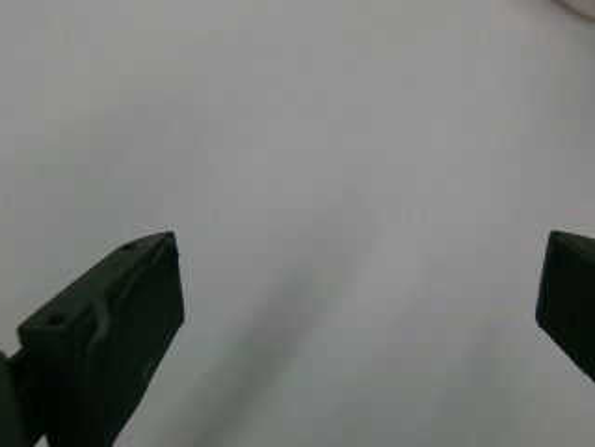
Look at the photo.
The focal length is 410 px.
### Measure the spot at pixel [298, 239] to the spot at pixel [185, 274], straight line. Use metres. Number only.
0.048

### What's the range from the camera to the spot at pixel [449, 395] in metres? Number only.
0.150

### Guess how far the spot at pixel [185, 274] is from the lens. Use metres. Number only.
0.161

